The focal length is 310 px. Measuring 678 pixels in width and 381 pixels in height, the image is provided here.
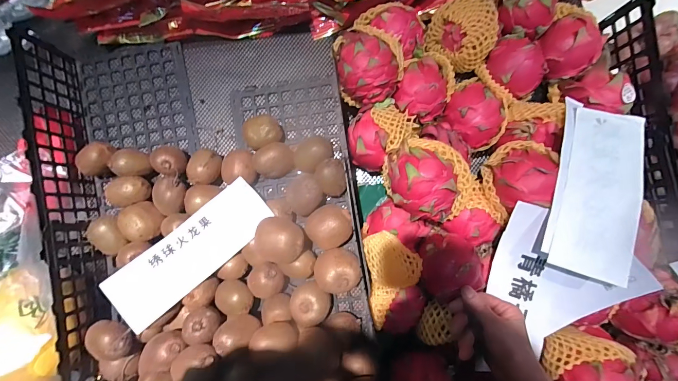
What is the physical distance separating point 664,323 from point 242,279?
607 mm

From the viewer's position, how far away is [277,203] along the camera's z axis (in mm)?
522

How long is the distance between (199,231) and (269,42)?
0.361 meters

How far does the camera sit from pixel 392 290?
463mm

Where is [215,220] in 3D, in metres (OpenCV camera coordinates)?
(-0.198, 0.048, 0.505)

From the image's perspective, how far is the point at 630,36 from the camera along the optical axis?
500 mm

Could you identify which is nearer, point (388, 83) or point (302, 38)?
point (388, 83)

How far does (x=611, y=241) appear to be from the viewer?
38.9cm

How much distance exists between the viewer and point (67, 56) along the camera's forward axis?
1.845 feet

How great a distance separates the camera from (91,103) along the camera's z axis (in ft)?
1.900

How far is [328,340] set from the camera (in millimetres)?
455

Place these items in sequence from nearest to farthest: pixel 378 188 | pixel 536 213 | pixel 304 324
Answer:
pixel 536 213 < pixel 304 324 < pixel 378 188

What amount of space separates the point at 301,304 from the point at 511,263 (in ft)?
1.029

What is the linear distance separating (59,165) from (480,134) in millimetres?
673

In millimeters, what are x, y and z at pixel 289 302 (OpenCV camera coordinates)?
(-80, 180, 504)

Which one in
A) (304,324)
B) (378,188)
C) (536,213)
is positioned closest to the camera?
(536,213)

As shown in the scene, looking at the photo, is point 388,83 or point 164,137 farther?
point 164,137

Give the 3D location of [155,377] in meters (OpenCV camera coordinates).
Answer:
(-0.270, 0.276, 0.462)

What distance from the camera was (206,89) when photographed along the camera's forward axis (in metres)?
0.578

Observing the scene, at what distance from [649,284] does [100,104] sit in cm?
88.3

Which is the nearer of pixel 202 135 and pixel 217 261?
pixel 217 261

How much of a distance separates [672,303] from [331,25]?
65.8 cm

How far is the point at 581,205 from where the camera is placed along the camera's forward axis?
1.309 ft
